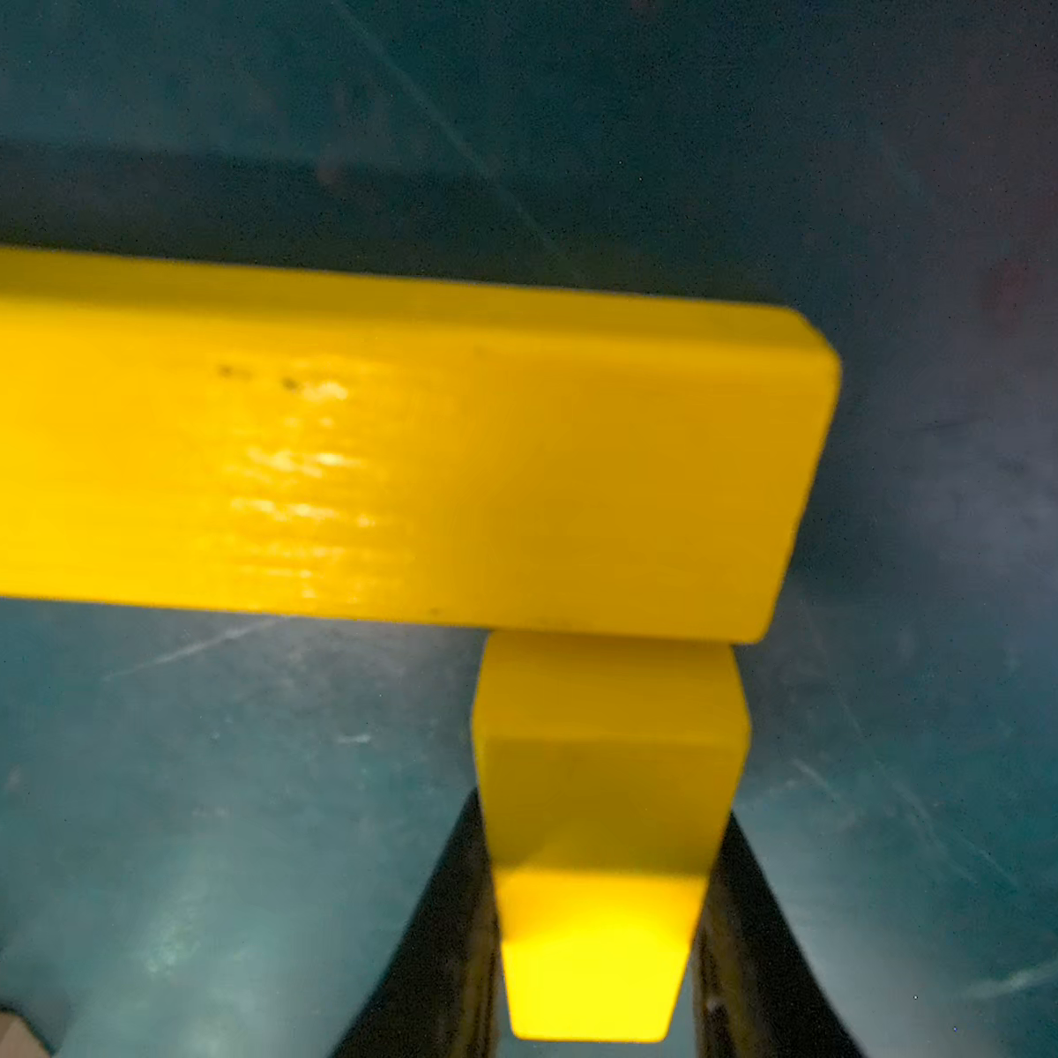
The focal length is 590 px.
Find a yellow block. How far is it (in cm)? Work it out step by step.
Pixel: (93, 428)
Edge pixels: (259, 610), (285, 271)
Span in pixels = √((285 - 259)² + (610 - 271)²) = 340 px
Physical span ≈ 3.1 cm
Depth = focal length × physical span / span in pixels = 590 × 3.1 / 340 = 5.4 cm
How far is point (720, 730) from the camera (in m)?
0.067
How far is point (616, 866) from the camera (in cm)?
7.8
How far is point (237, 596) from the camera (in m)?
0.060
